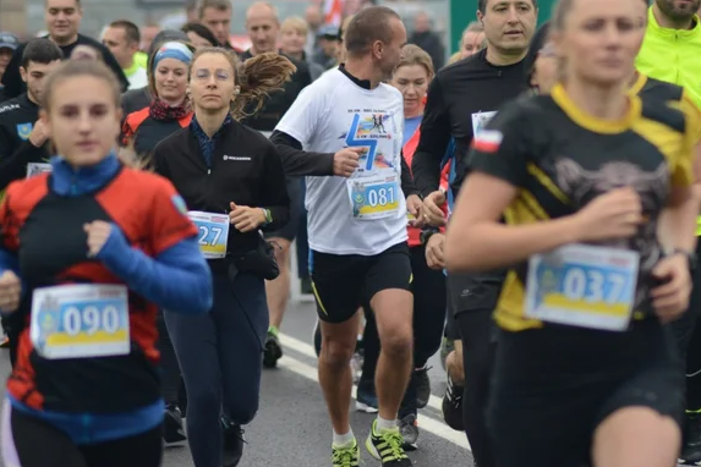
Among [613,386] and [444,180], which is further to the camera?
[444,180]

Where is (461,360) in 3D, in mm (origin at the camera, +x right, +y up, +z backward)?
(482, -548, -16784)

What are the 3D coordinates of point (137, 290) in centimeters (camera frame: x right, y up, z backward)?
(-55, -15, -999)

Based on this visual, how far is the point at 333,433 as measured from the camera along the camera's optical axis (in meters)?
17.7

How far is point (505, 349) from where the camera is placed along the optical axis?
974 centimetres

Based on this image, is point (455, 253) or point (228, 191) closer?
point (455, 253)

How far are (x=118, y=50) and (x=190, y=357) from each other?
44.0 feet

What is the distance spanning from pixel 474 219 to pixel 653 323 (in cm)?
54

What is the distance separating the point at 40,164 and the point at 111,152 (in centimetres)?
1103

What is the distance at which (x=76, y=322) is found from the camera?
10072 millimetres

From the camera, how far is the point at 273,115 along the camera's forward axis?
86.7 ft

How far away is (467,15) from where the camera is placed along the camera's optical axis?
4432 centimetres

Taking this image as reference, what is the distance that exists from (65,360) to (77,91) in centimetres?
71

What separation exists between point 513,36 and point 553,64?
8.66 ft

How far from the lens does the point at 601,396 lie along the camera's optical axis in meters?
9.46

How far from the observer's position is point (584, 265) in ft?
30.7

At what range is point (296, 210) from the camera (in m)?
25.9

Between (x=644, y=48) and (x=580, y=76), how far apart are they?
6314mm

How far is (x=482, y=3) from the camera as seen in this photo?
51.1ft

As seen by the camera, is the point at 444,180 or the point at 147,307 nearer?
the point at 147,307

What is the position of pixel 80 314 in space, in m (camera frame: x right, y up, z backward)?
(-0.70, -0.21, -10.09)
